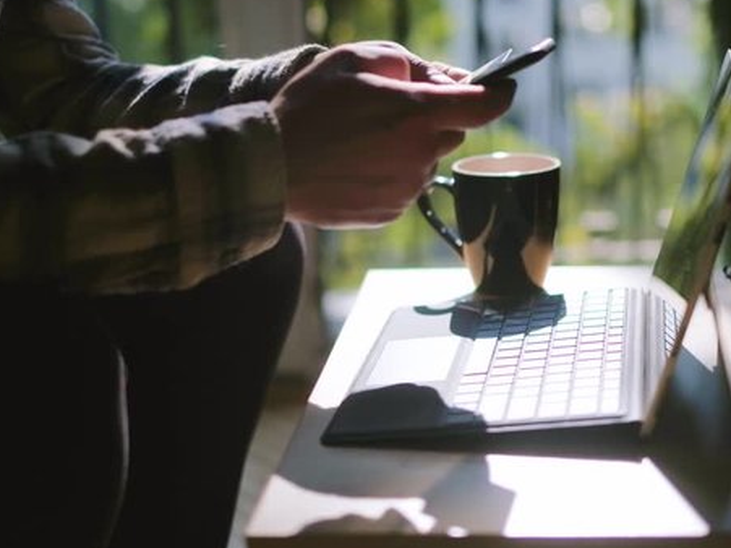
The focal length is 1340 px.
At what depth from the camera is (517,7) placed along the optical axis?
6.10 feet

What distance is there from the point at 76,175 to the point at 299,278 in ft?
1.08

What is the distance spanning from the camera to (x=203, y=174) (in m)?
0.77

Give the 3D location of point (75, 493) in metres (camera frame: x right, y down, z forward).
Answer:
(-0.17, 0.13, 0.78)

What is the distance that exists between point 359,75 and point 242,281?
261 mm

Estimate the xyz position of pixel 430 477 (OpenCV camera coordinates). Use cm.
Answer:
(4, 11, 73)

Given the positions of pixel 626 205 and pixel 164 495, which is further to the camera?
pixel 626 205

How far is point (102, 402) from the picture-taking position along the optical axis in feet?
2.57

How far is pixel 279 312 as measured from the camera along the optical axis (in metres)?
1.04

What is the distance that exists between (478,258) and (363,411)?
0.89ft

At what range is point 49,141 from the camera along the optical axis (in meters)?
0.78

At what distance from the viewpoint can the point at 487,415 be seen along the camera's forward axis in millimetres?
784

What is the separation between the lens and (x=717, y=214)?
708mm

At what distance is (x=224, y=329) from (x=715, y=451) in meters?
0.41

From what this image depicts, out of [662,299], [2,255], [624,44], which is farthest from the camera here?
[624,44]

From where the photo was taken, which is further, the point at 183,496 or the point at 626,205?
the point at 626,205

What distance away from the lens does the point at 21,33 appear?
1.18m

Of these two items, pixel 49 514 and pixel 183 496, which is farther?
pixel 183 496

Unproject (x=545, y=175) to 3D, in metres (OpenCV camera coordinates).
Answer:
(0.14, -0.08, 1.03)

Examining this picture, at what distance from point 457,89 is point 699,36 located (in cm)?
109

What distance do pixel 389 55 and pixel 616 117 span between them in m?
1.03

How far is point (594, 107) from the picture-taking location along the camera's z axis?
1.86 metres

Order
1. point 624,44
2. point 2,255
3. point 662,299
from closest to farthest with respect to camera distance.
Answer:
point 2,255 → point 662,299 → point 624,44
